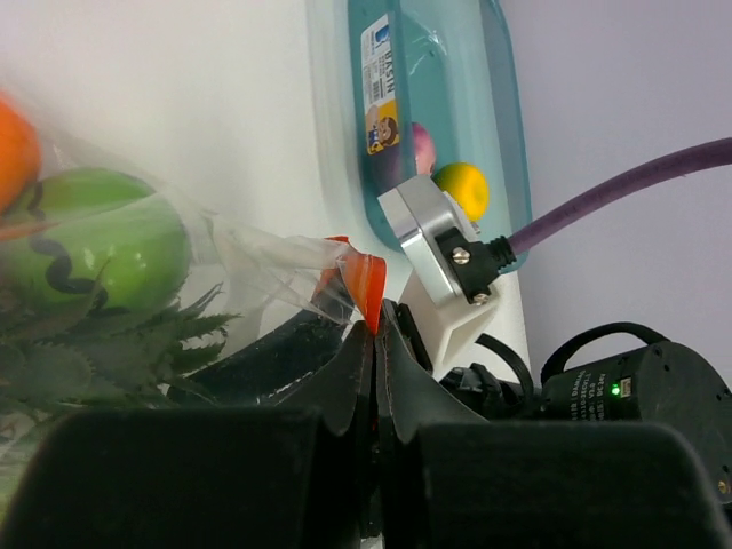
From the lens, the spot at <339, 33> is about 45.8 centimeters away.
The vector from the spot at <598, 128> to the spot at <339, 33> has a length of 41.1 centimeters.
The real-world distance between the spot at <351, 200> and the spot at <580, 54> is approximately 46.6 centimeters.
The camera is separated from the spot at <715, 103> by 55.7 centimeters.
